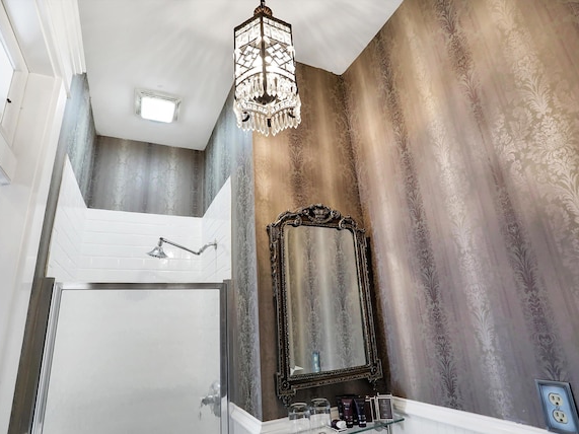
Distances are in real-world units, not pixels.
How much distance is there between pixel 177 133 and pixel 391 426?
2.68m

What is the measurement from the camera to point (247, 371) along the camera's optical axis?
61.9 inches

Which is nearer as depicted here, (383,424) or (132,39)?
(383,424)

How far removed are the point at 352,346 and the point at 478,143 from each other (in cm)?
108

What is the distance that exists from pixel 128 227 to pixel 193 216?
575 mm

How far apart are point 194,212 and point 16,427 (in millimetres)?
2053

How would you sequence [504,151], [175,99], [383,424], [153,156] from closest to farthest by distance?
[504,151] < [383,424] < [175,99] < [153,156]

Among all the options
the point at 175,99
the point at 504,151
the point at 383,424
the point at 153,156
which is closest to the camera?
the point at 504,151

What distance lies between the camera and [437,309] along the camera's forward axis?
137 centimetres

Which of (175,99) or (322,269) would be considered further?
(175,99)

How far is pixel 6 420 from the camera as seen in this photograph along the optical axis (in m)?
1.02

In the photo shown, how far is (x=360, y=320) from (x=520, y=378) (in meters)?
0.72

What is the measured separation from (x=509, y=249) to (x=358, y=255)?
0.75m

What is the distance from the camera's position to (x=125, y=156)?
294cm

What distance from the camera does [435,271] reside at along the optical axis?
140cm

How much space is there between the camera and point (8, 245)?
42.4 inches

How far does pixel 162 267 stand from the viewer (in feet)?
8.78

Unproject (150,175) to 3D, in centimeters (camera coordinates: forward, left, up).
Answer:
(298, 130, 38)

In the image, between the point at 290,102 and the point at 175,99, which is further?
the point at 175,99

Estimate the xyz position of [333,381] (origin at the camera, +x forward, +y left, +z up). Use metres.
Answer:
(1.50, -0.20, -0.77)

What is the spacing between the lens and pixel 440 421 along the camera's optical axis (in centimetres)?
129

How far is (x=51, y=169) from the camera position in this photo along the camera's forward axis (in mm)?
1324

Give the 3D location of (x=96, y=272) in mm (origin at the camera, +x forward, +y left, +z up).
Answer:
(2470, 1497, -430)
